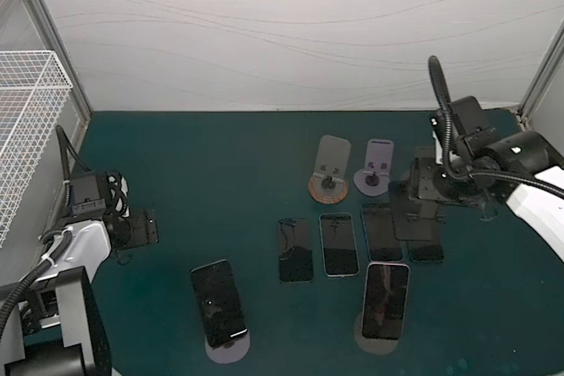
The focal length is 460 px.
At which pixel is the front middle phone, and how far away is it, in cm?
(385, 293), 78.9 cm
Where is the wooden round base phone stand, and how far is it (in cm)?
(328, 184), 107.4 cm
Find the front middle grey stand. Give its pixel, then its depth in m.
(372, 345), 0.856 m
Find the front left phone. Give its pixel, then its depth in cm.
(224, 316), 78.3 cm
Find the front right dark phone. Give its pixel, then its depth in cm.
(294, 250), 97.9 cm
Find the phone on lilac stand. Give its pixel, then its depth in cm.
(383, 241), 99.7 cm
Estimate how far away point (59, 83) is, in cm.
79.0
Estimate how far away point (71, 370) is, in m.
0.449
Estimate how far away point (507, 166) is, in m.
0.519
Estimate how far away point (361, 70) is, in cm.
121.7
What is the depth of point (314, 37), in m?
1.110
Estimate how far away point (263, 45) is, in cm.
111.6
